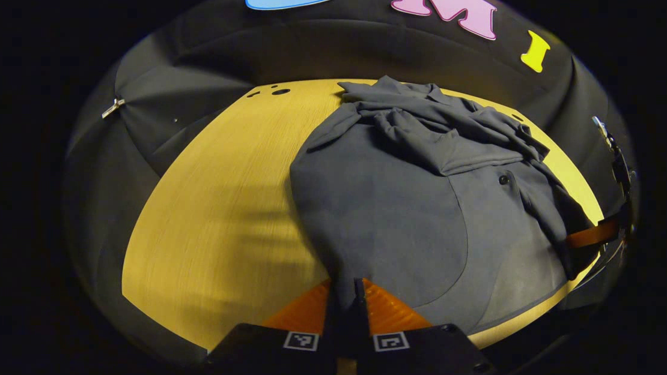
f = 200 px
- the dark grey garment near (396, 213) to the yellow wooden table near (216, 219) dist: 186 mm.
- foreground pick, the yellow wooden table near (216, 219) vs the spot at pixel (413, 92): The yellow wooden table near (216, 219).
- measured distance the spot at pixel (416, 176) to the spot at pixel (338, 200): 97 mm.
